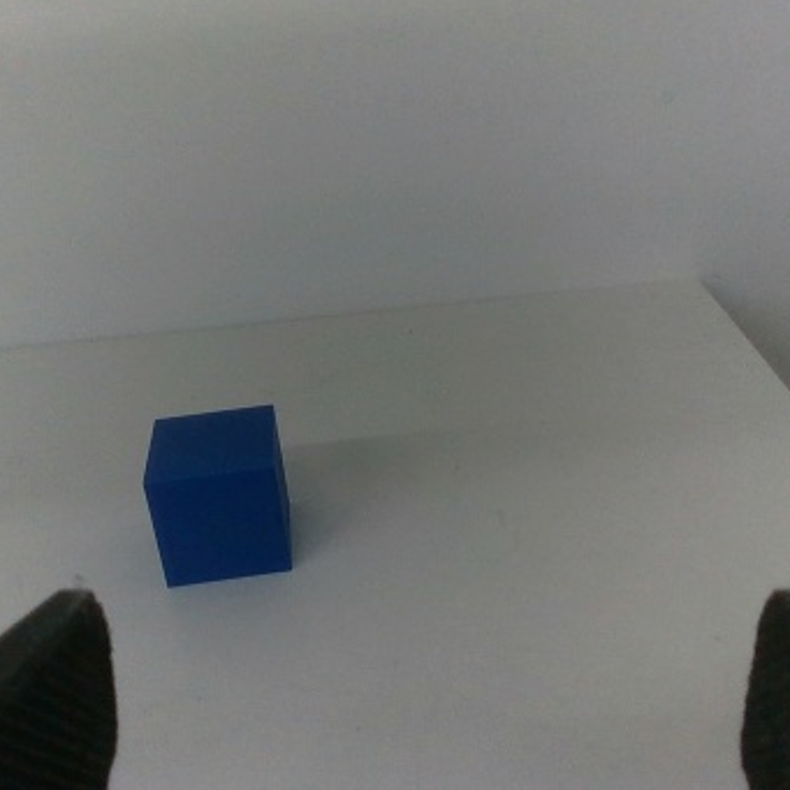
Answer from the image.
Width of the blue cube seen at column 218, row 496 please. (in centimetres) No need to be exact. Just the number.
5
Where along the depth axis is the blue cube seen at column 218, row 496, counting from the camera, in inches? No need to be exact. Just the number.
16
